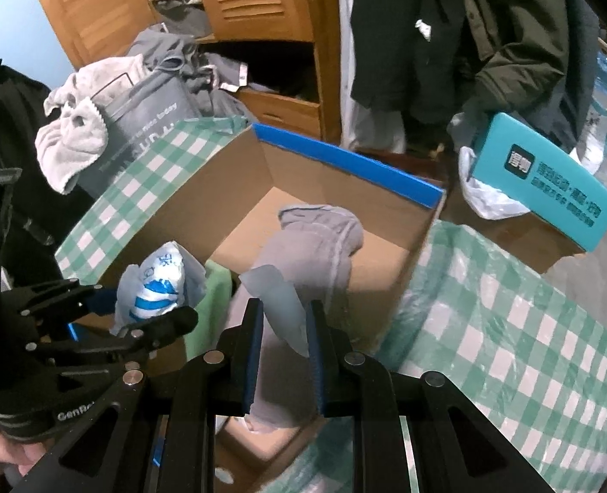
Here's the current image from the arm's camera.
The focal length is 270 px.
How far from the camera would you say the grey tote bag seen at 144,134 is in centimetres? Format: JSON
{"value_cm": 47.0}
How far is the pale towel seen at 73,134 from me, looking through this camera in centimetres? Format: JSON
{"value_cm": 33.1}
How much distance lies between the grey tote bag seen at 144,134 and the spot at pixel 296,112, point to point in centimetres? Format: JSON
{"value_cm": 47.6}
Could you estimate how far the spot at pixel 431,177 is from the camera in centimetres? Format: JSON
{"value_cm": 61.9}
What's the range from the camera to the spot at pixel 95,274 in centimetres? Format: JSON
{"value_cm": 33.9}
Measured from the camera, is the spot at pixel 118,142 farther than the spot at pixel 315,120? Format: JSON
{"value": false}
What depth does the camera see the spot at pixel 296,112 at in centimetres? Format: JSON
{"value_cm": 76.8}
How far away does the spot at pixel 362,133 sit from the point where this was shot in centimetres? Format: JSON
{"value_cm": 68.0}
